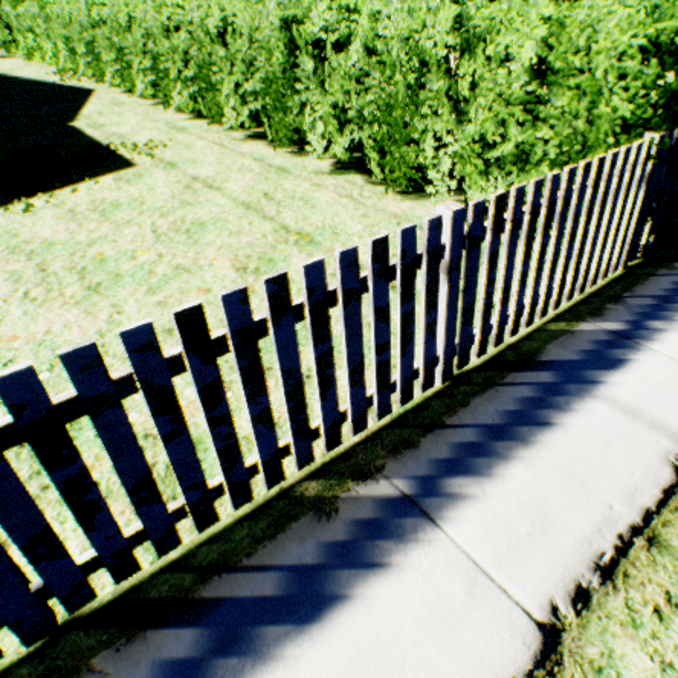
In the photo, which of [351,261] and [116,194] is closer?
[351,261]

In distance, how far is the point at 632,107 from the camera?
3.75 m

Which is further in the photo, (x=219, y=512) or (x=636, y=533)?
(x=219, y=512)

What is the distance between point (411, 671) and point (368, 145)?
5954 mm

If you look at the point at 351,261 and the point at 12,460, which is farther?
the point at 12,460

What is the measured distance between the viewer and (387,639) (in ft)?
6.68

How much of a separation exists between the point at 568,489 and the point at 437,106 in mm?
4483

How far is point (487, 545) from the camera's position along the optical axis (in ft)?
7.58

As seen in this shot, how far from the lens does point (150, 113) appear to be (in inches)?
476

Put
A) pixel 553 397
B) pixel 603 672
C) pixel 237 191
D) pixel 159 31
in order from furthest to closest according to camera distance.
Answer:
pixel 159 31 → pixel 237 191 → pixel 553 397 → pixel 603 672

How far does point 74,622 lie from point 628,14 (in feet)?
18.5

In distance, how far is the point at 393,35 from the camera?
216 inches

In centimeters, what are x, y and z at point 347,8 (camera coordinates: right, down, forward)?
(13, -420, 613)

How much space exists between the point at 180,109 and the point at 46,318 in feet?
31.9

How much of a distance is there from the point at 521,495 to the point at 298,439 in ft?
4.02

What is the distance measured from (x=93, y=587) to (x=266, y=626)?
81cm

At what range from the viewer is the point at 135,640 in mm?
2157

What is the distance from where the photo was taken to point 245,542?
2.46 meters

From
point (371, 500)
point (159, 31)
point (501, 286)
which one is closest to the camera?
point (371, 500)

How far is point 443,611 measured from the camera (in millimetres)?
2093

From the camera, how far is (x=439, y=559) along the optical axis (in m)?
2.28

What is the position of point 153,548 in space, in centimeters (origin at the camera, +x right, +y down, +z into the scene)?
(-92, 105, 260)

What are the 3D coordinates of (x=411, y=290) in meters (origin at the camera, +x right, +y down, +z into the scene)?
(0.42, -0.27, 2.72)
